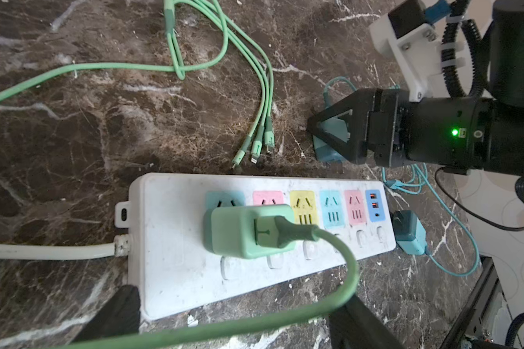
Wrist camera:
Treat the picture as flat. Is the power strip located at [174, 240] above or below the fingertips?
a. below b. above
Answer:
b
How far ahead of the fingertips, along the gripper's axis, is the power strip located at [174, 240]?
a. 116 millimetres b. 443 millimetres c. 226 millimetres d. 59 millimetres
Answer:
d
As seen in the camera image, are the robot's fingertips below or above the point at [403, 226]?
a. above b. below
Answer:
b
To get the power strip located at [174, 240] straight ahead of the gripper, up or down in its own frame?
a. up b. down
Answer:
b
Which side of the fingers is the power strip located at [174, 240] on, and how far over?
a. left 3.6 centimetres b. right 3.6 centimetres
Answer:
a
